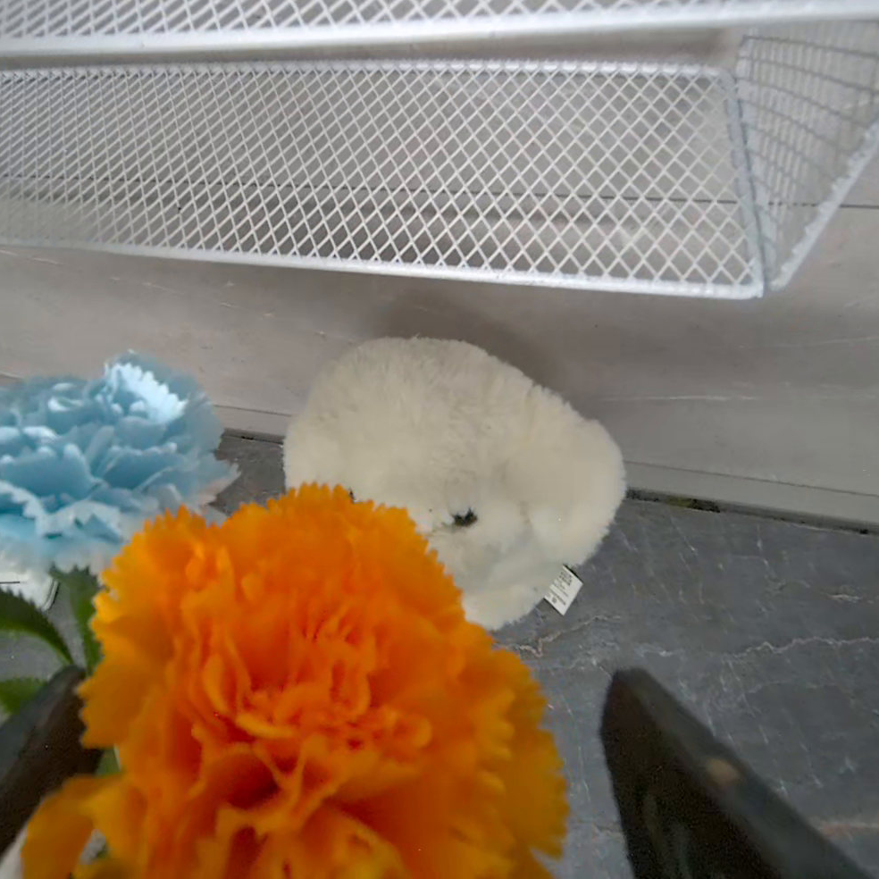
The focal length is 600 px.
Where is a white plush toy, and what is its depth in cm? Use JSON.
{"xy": [423, 426], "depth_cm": 25.2}
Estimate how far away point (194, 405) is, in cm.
13.2
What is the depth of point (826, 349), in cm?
33.8
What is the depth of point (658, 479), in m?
0.45
